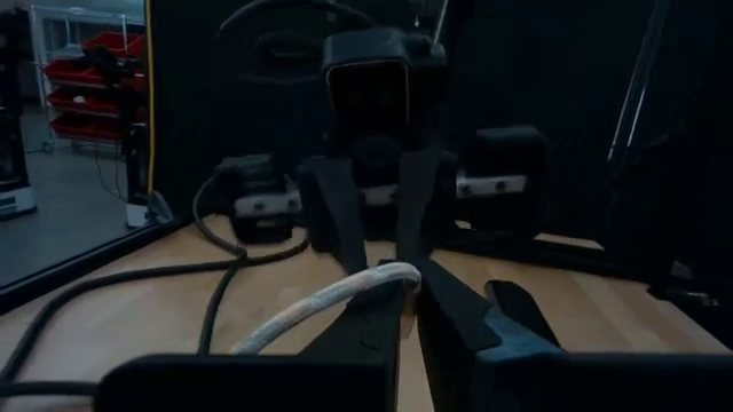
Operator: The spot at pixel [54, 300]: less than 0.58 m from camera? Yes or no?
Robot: Yes.
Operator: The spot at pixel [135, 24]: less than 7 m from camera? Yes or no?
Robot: Yes.
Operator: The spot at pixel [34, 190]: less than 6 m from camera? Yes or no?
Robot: Yes.
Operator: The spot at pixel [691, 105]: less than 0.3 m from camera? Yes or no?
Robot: No.
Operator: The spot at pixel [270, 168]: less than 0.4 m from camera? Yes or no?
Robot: Yes.
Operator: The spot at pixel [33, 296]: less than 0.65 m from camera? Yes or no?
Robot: Yes.
